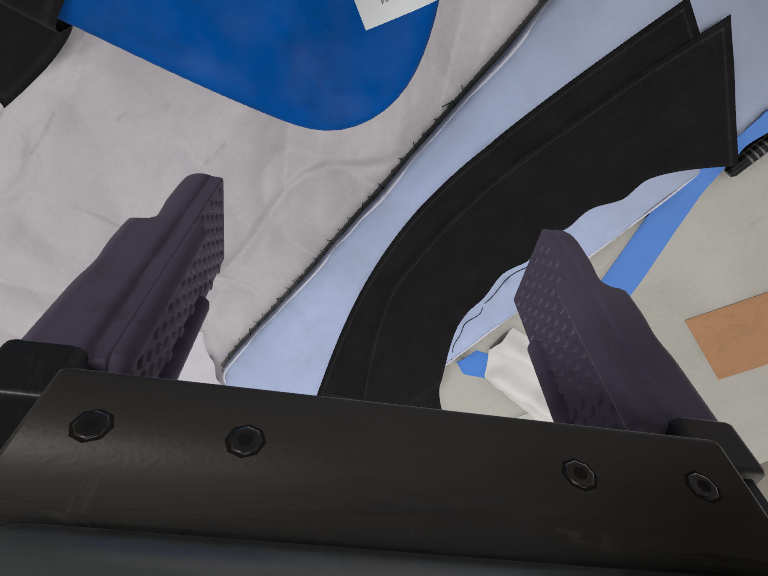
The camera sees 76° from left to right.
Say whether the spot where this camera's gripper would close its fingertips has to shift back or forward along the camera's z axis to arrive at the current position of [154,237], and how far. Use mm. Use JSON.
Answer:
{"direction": "back", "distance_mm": 46}

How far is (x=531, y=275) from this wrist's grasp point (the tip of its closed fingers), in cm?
4.8

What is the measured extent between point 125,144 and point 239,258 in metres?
0.13

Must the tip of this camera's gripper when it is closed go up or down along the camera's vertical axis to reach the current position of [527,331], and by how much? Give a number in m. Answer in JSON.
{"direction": "down", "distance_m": 0.027}

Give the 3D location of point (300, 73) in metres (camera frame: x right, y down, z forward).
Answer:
(-0.048, -0.124, 0.284)

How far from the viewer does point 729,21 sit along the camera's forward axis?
0.34 meters

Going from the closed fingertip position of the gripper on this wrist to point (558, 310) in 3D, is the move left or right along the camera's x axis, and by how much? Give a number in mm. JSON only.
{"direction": "right", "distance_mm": 47}

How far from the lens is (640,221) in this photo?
1.487 ft

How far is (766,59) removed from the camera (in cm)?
36.1

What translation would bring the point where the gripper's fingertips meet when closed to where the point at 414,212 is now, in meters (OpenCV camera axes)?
(0.028, -0.052, 0.276)

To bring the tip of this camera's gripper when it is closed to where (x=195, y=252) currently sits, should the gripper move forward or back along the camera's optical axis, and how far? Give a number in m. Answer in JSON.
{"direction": "back", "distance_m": 0.042}

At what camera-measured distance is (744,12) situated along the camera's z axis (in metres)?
0.34

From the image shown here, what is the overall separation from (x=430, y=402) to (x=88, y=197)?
41.3 centimetres

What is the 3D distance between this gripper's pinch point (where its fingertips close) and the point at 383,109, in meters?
0.18

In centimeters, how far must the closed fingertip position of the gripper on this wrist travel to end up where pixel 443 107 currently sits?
27.6

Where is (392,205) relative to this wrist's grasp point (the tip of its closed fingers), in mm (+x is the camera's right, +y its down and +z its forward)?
(8, -57, 272)

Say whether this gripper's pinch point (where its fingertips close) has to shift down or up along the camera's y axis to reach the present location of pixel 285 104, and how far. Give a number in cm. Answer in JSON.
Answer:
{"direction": "up", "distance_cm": 9.6}

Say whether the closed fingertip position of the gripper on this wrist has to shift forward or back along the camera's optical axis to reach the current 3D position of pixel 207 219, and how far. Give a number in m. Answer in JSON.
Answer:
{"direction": "back", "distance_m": 0.026}

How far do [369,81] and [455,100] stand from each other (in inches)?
4.87

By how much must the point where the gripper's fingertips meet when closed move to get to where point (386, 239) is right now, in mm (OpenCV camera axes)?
(3, -30, 291)
